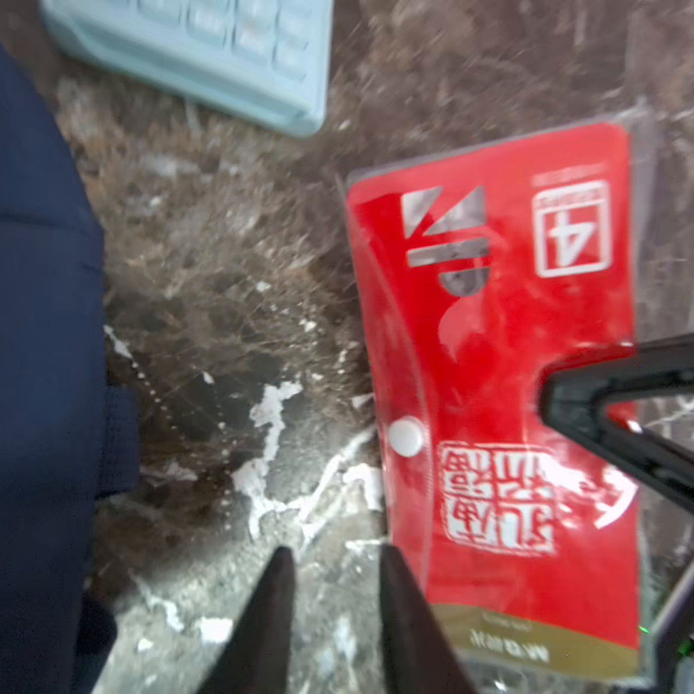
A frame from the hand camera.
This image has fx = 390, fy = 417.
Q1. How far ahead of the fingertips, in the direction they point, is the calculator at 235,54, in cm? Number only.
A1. 8.2

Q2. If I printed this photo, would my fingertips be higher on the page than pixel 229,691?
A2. yes

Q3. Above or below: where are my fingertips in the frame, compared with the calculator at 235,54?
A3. below

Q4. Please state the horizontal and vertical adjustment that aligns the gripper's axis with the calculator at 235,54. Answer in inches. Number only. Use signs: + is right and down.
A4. (-1.1, -4.3)

